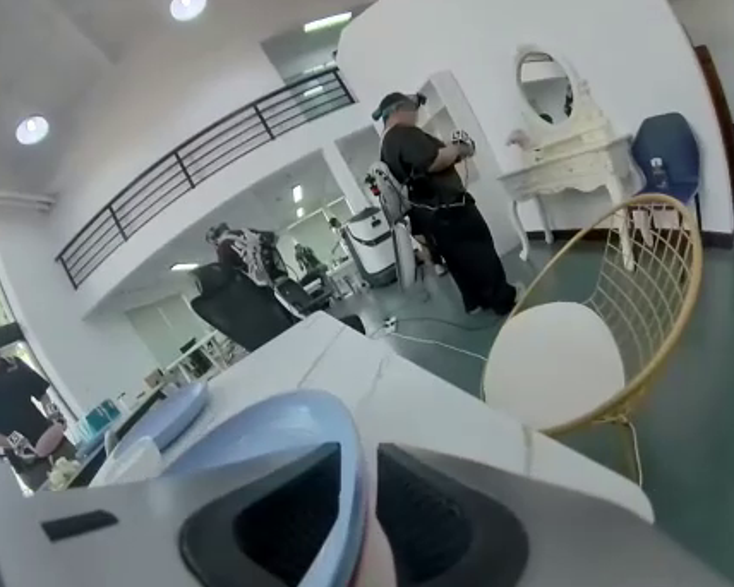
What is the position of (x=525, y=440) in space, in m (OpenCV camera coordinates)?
(0.094, 0.084, 0.124)

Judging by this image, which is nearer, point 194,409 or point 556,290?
point 194,409

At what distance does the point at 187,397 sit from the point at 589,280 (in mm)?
2109

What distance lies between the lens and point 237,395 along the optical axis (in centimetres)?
40.0

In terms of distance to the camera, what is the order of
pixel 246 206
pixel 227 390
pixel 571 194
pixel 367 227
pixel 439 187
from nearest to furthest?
pixel 227 390 < pixel 439 187 < pixel 571 194 < pixel 367 227 < pixel 246 206

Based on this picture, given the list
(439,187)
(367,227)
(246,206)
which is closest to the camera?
(439,187)

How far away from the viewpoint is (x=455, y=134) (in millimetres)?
1351

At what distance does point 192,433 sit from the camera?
334 millimetres

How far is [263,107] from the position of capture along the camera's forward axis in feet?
12.259

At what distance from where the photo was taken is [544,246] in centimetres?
214.2

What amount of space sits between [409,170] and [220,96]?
4361 millimetres

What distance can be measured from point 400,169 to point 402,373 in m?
1.376

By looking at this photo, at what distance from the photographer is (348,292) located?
433.5 centimetres

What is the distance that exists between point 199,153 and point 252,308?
390.5 centimetres

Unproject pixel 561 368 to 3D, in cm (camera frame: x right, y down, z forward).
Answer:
(40.1, 14.3, 44.7)

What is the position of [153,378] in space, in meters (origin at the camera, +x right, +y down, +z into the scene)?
(-4.446, 1.662, 4.256)

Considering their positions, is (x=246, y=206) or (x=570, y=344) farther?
(x=246, y=206)

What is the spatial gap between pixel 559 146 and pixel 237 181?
4048 mm

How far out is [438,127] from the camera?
2445mm

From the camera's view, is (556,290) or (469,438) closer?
(469,438)

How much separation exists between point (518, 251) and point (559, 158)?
1149mm

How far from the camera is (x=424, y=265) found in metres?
3.594

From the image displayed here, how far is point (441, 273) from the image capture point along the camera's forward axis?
2933mm
